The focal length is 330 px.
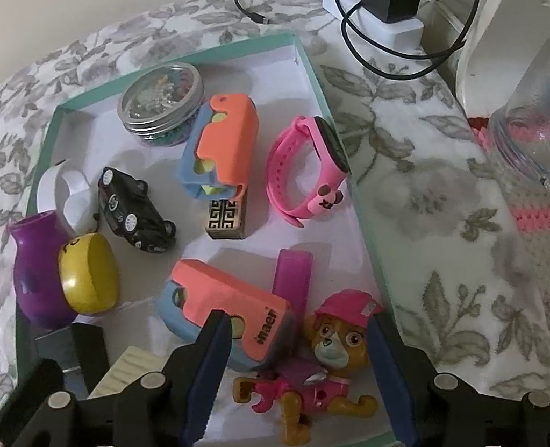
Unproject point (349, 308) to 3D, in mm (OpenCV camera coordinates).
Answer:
(33, 38, 142)

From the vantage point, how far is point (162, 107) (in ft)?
0.73

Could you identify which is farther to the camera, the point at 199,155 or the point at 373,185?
the point at 373,185

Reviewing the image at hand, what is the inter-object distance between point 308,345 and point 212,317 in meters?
0.06

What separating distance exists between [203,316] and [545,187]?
0.840 feet

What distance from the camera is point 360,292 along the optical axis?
151 mm

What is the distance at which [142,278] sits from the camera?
0.20 m

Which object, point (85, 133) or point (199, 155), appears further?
point (85, 133)

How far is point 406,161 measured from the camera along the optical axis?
21.4 centimetres

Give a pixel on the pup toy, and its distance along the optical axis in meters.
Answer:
[317, 363], 0.142 meters

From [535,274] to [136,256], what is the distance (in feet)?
0.90

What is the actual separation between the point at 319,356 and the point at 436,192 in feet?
0.44

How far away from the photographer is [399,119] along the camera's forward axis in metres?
0.23

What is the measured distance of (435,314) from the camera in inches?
6.68

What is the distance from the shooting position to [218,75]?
26.7 centimetres

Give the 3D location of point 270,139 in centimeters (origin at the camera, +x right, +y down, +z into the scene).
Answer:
(-0.3, -6.0, 23.1)

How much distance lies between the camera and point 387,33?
0.25 meters
